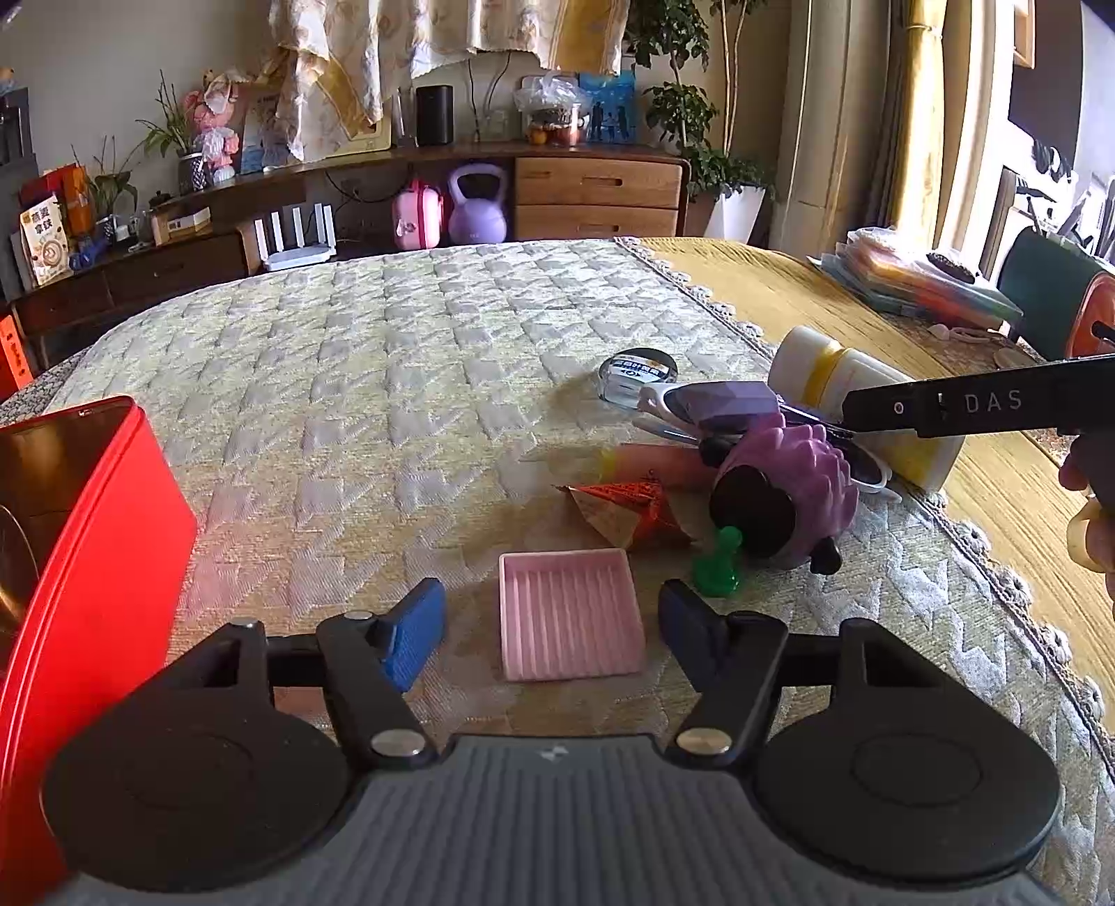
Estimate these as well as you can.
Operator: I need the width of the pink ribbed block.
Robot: 4.4 cm.
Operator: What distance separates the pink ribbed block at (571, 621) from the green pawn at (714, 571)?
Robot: 5.1 cm.
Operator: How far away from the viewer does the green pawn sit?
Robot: 16.8 cm.
